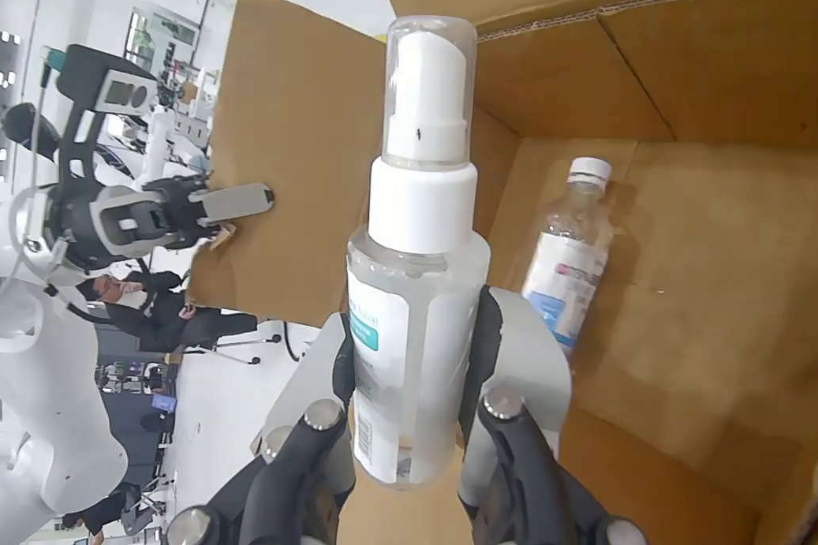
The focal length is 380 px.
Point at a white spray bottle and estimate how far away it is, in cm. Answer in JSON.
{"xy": [418, 263], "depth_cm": 9.3}
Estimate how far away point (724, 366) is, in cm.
24.8
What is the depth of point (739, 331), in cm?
24.4
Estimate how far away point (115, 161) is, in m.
1.630
